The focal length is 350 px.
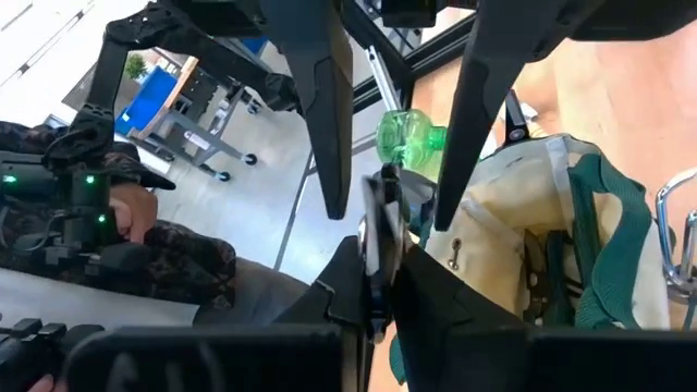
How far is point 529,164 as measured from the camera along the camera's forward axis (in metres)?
0.26

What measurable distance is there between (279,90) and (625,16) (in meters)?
0.70

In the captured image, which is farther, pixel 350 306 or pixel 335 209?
pixel 335 209

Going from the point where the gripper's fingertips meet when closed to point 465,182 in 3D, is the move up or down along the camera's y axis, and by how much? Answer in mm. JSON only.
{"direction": "up", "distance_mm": 22}

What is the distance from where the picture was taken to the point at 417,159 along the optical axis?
50.3 centimetres

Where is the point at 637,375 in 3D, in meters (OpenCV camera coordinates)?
(0.029, 0.018, 0.035)

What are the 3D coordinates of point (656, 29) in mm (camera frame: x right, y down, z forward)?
(109, -58, 124)

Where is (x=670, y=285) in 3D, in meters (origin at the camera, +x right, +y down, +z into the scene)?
(0.169, 0.048, 0.183)

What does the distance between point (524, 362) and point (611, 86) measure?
45.6cm

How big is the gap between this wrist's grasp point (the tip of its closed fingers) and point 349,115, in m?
0.05

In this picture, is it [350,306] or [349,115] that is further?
[349,115]

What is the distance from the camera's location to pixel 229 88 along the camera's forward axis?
159.85 inches

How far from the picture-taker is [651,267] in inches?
7.33

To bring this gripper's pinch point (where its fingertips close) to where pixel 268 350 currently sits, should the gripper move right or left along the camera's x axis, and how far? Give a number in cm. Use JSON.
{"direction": "left", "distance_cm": 1.8}

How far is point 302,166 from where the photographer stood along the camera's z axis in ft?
9.40

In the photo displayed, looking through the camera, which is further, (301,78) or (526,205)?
(526,205)

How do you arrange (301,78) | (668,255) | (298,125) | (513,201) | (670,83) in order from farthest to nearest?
(298,125), (670,83), (513,201), (668,255), (301,78)

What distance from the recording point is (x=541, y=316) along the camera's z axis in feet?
0.98

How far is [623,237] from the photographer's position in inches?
7.53

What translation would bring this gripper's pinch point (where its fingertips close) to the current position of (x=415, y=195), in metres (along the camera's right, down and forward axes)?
(0.045, -0.017, 0.178)

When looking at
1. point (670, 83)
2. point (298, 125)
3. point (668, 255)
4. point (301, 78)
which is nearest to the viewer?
point (301, 78)

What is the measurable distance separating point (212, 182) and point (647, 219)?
4.50 m

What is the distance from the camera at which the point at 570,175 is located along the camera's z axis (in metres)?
0.24

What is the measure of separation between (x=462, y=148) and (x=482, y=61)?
0.98 inches

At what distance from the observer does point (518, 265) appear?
1.083 ft

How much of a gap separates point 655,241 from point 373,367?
0.32 metres

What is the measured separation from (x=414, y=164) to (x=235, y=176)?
11.861 ft
